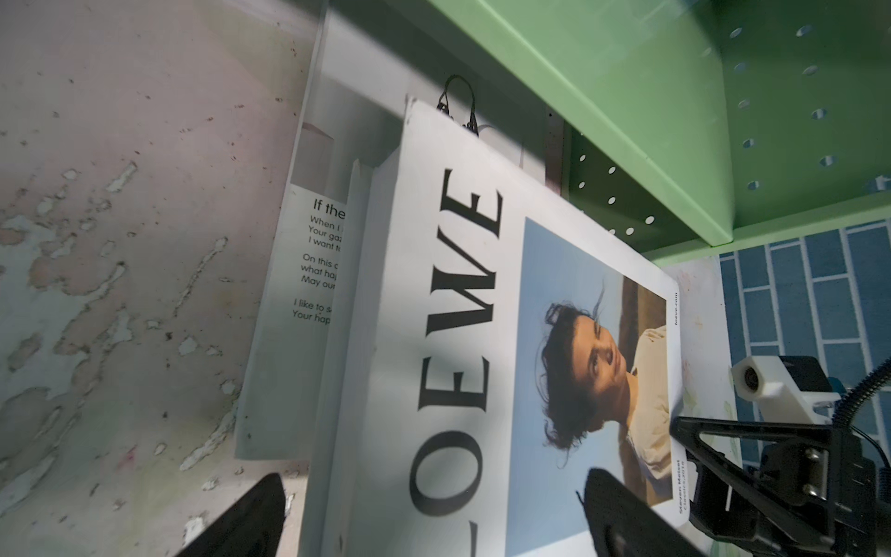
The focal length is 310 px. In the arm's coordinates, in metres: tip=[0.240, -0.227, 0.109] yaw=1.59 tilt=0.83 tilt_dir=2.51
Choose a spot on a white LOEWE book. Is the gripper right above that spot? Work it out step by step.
White LOEWE book: at (512, 376)
Spot straight below the gripper: (422, 480)
Gap right in the picture ≈ 0.046 m
Gap up in the picture ≈ 0.028 m
Picture right, in the arm's axes = (cos(yaw), sin(yaw)) = (cos(1.59), sin(1.59)) = (-0.019, 1.000)
Picture up, in the arm's axes = (-sin(yaw), cos(yaw)) = (-1.000, -0.019)
Move = gap right * picture right + gap up * picture up = 0.046 * (-0.019, 1.000) + 0.028 * (-1.000, -0.019) = (-0.029, 0.045) m
Goal = tip + move = (0.240, -0.227) + (-0.029, 0.045) = (0.211, -0.182) m
Length of the move = sqrt((-0.029)^2 + 0.045^2) = 0.054 m
Lined up (within 0.02 m)? 0.054 >= 0.02, so no
